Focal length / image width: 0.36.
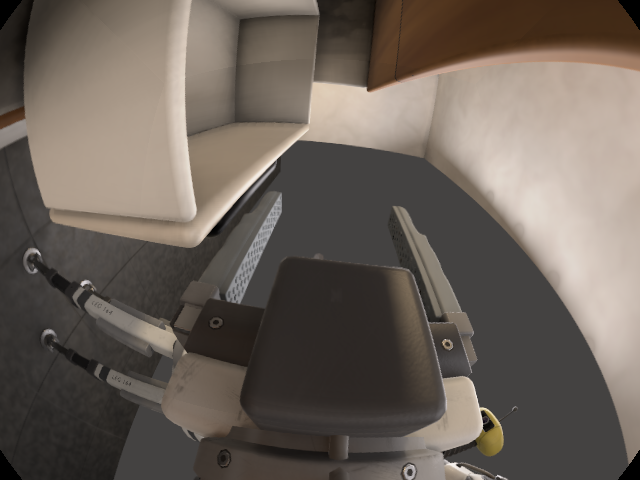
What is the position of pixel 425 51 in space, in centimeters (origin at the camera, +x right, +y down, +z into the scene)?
(4.1, -7.3, 6.2)

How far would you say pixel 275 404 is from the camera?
25mm

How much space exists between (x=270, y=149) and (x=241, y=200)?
1.54 inches

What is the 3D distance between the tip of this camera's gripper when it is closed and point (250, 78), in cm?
17.4

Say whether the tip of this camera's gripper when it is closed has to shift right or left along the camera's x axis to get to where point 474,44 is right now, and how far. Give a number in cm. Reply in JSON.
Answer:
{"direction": "right", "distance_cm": 2.6}

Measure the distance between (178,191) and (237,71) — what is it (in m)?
0.235

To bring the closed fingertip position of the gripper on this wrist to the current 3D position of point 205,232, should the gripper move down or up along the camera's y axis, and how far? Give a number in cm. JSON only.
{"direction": "down", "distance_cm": 2.1}

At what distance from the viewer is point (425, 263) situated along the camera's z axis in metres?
0.105

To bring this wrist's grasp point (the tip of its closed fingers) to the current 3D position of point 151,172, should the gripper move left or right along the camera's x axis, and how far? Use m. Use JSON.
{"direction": "left", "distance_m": 0.047}

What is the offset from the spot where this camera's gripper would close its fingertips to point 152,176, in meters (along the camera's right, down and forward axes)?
(-0.047, 0.010, -0.129)

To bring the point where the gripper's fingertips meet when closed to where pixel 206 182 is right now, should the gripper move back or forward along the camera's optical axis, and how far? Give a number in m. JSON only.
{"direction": "back", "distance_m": 0.101}

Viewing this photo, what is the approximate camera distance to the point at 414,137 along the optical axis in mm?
3329

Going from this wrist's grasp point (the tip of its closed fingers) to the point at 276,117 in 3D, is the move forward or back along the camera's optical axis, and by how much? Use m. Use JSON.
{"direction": "forward", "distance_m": 0.053}

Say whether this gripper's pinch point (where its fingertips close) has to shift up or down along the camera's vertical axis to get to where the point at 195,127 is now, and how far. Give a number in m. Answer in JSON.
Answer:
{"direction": "up", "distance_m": 0.069}

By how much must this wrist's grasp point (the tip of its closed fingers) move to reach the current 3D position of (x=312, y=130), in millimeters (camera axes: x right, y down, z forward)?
(-133, -1744, 3267)

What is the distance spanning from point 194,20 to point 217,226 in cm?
16.4

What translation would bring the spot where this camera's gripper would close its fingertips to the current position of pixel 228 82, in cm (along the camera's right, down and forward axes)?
(-10.5, -13.7, 1.7)

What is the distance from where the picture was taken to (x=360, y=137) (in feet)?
11.275

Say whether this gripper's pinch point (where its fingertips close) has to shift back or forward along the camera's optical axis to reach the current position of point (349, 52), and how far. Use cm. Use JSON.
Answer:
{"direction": "forward", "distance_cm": 3.4}

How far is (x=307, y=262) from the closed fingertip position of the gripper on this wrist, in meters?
0.121
